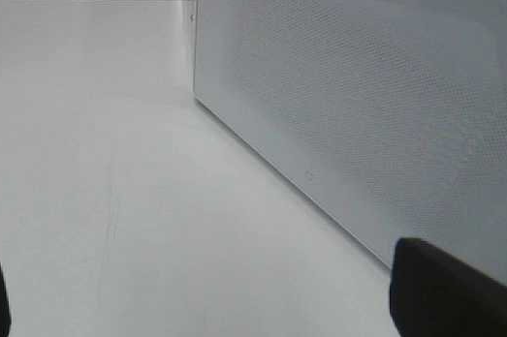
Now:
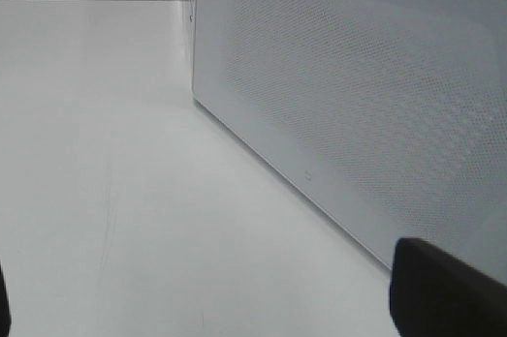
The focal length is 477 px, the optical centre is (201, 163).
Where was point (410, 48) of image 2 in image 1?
[412, 48]
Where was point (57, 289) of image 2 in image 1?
[58, 289]
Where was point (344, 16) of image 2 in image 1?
[345, 16]
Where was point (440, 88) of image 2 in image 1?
[442, 88]
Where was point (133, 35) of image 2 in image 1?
[134, 34]
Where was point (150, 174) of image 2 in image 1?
[151, 174]
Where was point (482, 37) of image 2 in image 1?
[484, 37]
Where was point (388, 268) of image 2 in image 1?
[389, 268]
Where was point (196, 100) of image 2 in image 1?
[197, 99]
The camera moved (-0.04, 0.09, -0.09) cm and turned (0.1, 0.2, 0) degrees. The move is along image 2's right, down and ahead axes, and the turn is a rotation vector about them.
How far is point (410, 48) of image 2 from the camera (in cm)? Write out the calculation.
Same point in image 1: (412, 48)
Lens distortion: small
Corrected for the turn = (412, 48) rotated by (-0.1, -0.2, 0) degrees = (410, 49)
Parallax in y = 49 − 48 = 1 px, too small to triangulate
Depth ≈ 30.7 cm
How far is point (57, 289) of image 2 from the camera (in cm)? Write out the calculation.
Same point in image 1: (58, 289)
Lens distortion: small
Corrected for the turn = (58, 289) rotated by (-0.1, -0.2, 0) degrees = (56, 290)
Parallax in x = 56 − 57 = -1 px, too small to triangulate
Depth ≈ 39.8 cm
